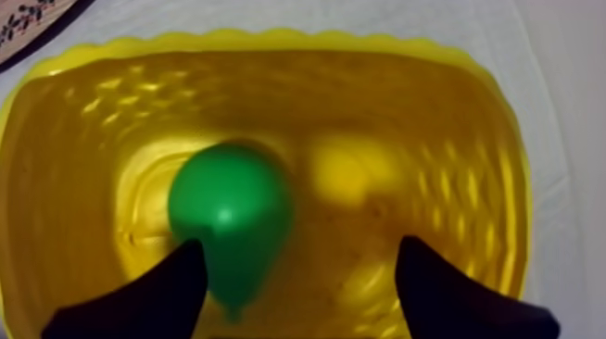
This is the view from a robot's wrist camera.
### the depth at the yellow basket seen at (272, 43) (centimeters)? Tell me briefly.
Looks like 9.9 cm.

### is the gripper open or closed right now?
it's open, with a wide gap between the two black fingers.

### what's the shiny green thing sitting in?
a yellow basket

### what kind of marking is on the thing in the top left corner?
it has a row of small dark marks that look like little leaves or petals.

### What's the distance to the spot seen at (231, 212) from the camera position (centimeters)? Tell me briefly.
15.0 cm from the camera.

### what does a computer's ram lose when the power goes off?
the data stored in it

